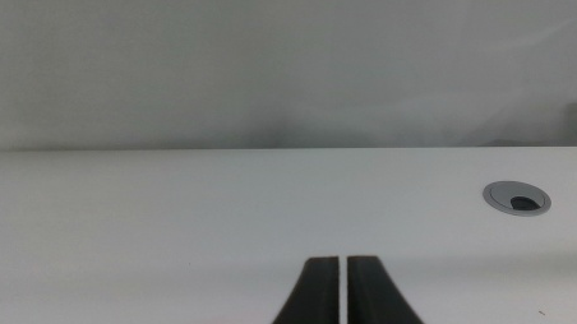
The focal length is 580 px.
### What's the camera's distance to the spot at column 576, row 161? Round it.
About 57 cm from the camera.

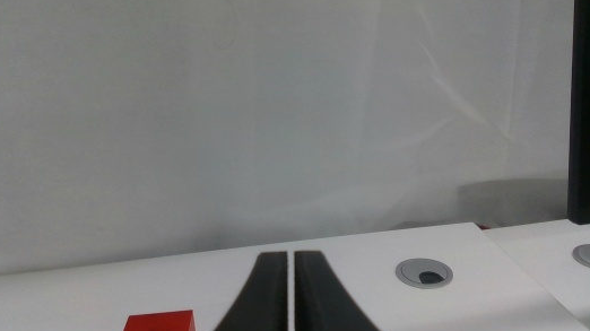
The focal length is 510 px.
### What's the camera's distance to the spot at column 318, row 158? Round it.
About 63 cm from the camera.

